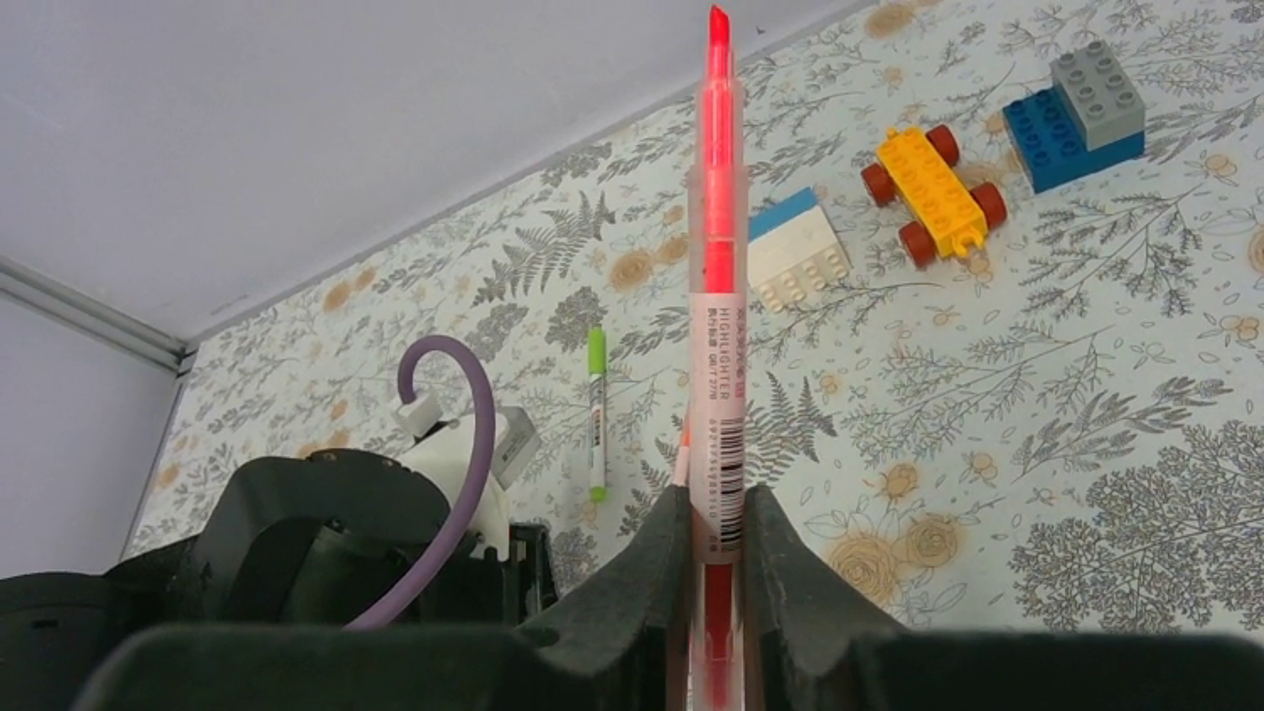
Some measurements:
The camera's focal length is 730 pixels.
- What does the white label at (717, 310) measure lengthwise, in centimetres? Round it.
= 5
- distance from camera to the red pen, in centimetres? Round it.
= 12
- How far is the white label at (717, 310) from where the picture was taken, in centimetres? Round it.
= 12
